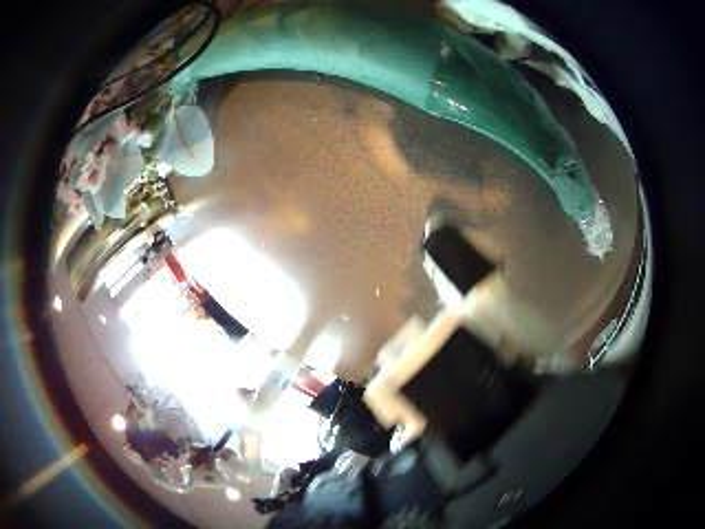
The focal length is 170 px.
Between the surface at 408,173 and the surface at 252,261, the one that comes first in depth is the surface at 408,173.
Between the surface at 474,208 and the surface at 223,225, the one that comes first in depth is the surface at 474,208.
Between the surface at 373,355 and the surface at 324,217, the one that comes first in depth is the surface at 324,217.
The distance from the camera to the surface at 338,322 is 7 in.
